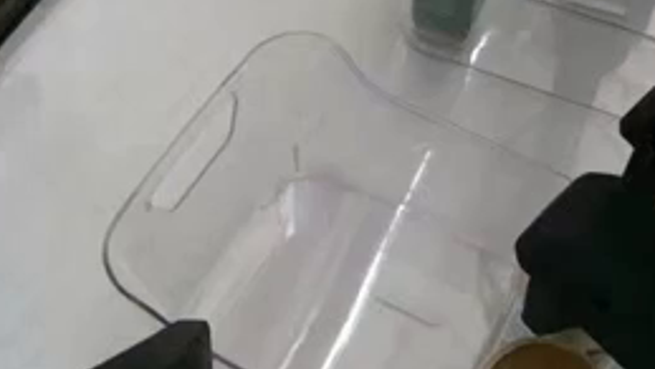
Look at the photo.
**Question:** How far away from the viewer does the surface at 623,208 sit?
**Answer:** 9.9 inches.

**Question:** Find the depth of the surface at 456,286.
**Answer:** 18.5 inches.

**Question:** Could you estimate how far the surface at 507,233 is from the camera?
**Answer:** 19.2 inches.

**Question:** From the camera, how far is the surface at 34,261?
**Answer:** 18.8 inches.

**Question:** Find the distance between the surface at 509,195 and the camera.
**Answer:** 19.7 inches.

